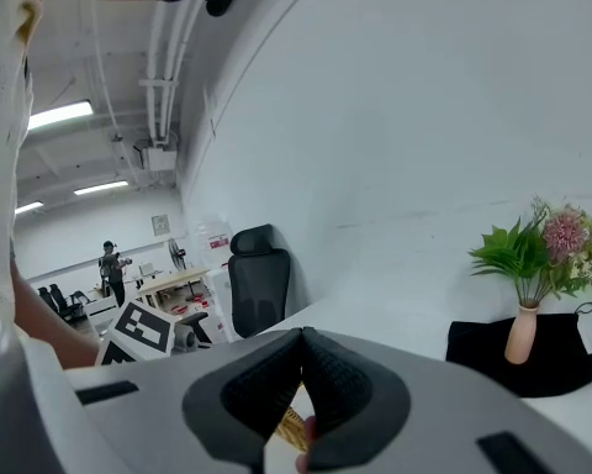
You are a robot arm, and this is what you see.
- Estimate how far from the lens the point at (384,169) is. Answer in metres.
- The depth is 0.481 m.
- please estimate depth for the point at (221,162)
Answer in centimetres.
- About 146.3 cm.
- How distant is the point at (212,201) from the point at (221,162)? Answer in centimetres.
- Around 57.2 cm.
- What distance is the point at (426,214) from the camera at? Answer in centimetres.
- Maybe 41.6 cm.
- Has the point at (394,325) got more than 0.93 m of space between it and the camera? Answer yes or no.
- No
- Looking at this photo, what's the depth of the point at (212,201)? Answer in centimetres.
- The camera is 190.4 cm from the point at (212,201).
